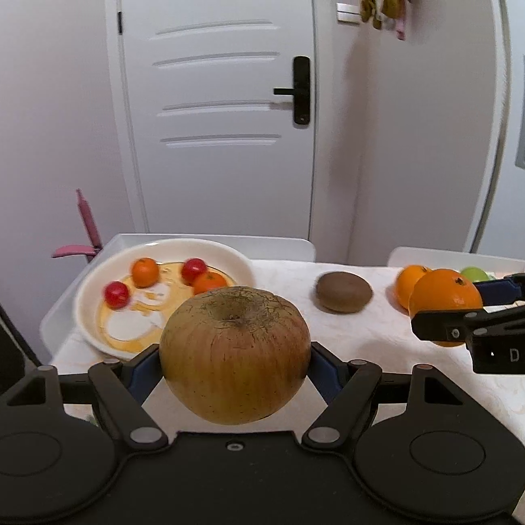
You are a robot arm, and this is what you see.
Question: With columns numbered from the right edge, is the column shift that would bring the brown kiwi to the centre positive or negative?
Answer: positive

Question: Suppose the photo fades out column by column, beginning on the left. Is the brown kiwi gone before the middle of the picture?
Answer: no

